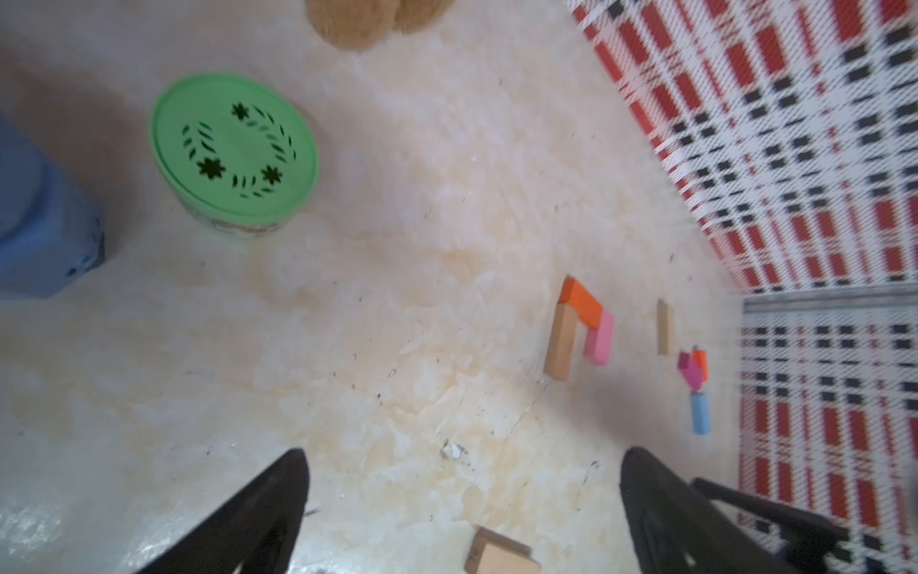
teleop check: sideways distance from claw to the orange block at (575, 295)?

right: 5.0 inches

Approach-axis distance from fingertips to the orange block at (575, 295), please.

10.1 inches

